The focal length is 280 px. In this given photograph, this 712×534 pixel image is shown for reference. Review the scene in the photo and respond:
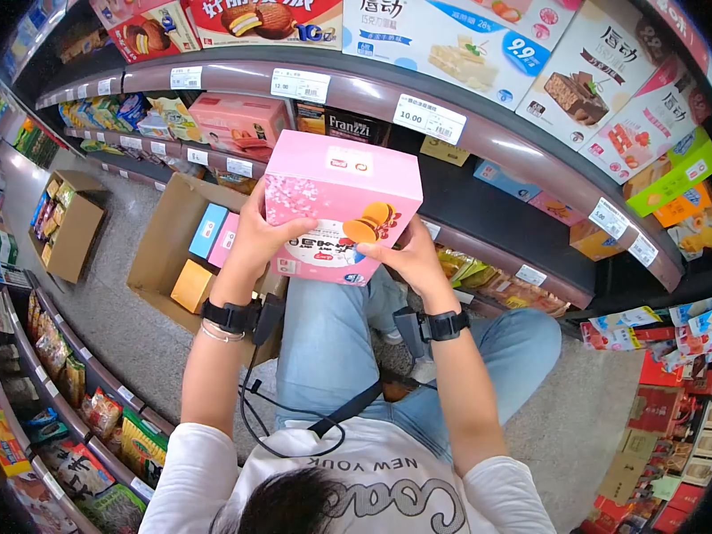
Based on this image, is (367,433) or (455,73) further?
(367,433)

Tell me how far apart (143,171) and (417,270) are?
1292mm

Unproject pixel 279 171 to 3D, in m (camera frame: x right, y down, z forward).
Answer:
(-0.071, -0.088, 0.238)

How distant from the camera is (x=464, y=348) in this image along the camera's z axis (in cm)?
33.2

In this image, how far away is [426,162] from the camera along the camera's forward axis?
23.16 inches

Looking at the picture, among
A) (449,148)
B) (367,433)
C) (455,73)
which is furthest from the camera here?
(449,148)

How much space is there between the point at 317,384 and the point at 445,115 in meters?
0.454

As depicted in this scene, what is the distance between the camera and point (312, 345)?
1.497 ft

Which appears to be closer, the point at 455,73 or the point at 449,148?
the point at 455,73

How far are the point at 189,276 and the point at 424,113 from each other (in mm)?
708

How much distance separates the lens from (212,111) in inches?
16.78

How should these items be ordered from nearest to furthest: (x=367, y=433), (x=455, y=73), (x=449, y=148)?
(x=455, y=73)
(x=367, y=433)
(x=449, y=148)

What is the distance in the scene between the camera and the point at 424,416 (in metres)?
0.475

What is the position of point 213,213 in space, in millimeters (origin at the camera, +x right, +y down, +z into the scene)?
(-424, -161, 733)

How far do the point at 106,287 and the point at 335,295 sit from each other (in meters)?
1.141

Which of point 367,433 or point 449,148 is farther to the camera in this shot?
point 449,148

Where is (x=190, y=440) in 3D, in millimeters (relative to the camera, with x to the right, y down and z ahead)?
(-194, 203, 230)

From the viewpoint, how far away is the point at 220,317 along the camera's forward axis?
0.971 ft

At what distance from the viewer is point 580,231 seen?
509 millimetres

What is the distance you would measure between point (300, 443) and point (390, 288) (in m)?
0.465

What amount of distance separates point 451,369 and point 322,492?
0.733ft

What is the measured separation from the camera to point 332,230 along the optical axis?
31.7 centimetres

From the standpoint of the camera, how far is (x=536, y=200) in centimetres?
55.5
